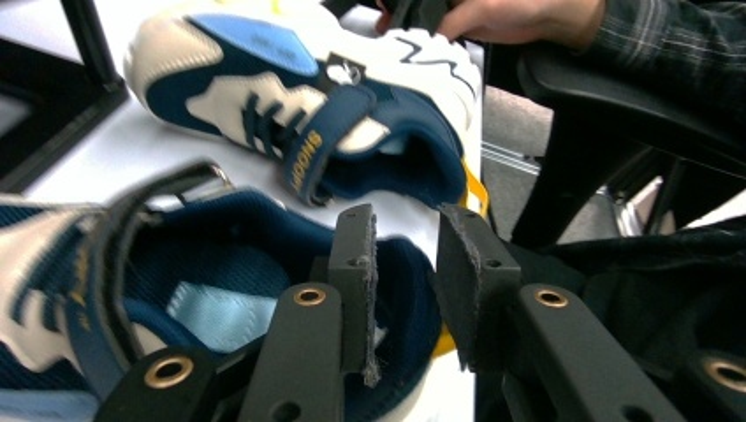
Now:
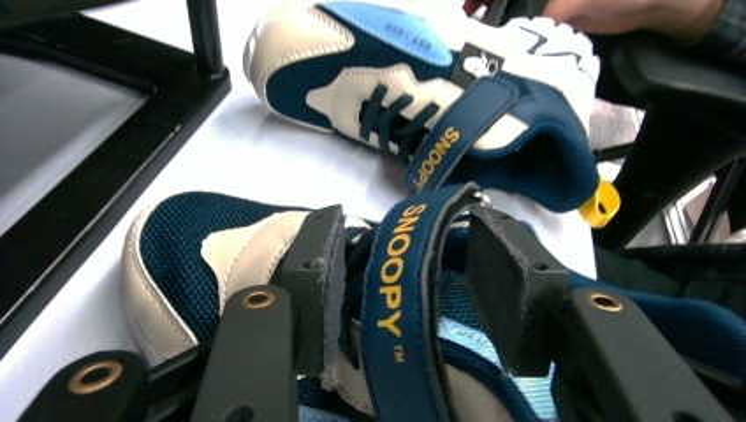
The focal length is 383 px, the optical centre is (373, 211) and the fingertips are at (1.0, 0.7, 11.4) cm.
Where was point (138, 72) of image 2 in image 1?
[25, 83]
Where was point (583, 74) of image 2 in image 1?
[458, 81]
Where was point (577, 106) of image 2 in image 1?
[447, 110]
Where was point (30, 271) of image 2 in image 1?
out of view
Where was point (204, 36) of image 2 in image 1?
[90, 47]
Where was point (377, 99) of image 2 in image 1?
[251, 106]
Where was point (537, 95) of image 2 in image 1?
[400, 100]
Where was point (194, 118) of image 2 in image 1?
[84, 129]
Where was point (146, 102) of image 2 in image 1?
[34, 113]
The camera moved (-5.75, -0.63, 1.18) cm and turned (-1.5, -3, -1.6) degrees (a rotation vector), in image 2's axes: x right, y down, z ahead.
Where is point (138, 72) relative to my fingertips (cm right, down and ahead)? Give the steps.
Match in image 1: (25, 83)
Lens distortion: small
With the camera's turn undone = (25, 83) rotated by (1.5, 3, 1.6) degrees = (61, 69)
Parallax in x = 61 − 138 = -77 px
Pixels from centre = 61 − 373 = -312 px
Depth = (focal length × move right − pixels from centre × move ahead) ÷ parallax = (383 × (-5.75) − (-312) × 1.18) ÷ (-77) = (-2202.25 − (-368.16)) ÷ (-77) = -1834.09 ÷ (-77) = 23.8 cm
Right of the camera ≈ -14.8 cm
Down from the camera ≈ -8.7 cm
Offset = (right, down, depth) − fingertips = (-14.8, -8.7, 23.8) − (1.0, 0.7, 11.4) = (-15.8, -9.4, 12.4) cm
Would the fingertips close on that exact spot? no
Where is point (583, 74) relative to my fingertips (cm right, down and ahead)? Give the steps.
Match in image 1: (458, 81)
Lens distortion: small
With the camera's turn undone = (458, 81) rotated by (1.5, 3, 1.6) degrees = (484, 71)
Parallax in x = 484 − 583 = -99 px
Pixels from centre = 484 − 373 = 111 px
Depth = (focal length × move right − pixels from centre × move ahead) ÷ parallax = (383 × (-5.75) − 111 × 1.18) ÷ (-99) = (-2202.25 − 130.98) ÷ (-99) = -2333.23 ÷ (-99) = 23.6 cm
Right of the camera = (x − centre x) × depth ÷ focal length = (583 − 373) × 23.6 ÷ 383 = 12.9 cm
Down from the camera = (y − centre y) × depth ÷ focal length = (74 − 211) × 23.6 ÷ 383 = -8.4 cm
Offset = (right, down, depth) − fingertips = (12.9, -8.4, 23.6) − (1.0, 0.7, 11.4) = (11.9, -9.1, 12.2) cm
Would the fingertips close on that exact spot? no
